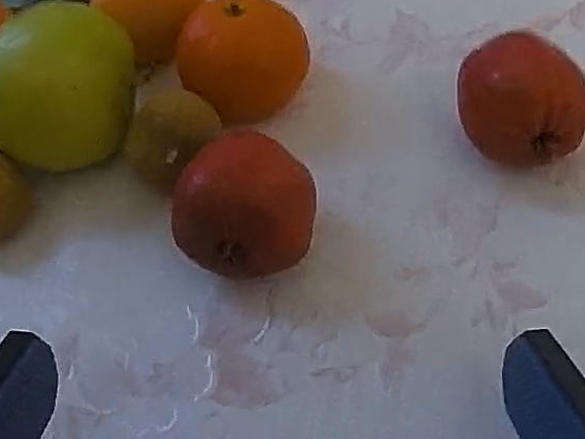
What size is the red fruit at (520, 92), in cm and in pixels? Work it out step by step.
Real span ~ 3.3 cm
Endpoints: (498, 37), (548, 163)
Span in pixels = sqrt((548 - 498)**2 + (163 - 37)**2) = 136 px
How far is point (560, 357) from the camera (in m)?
0.096
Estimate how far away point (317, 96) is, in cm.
18.2
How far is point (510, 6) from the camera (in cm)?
19.2
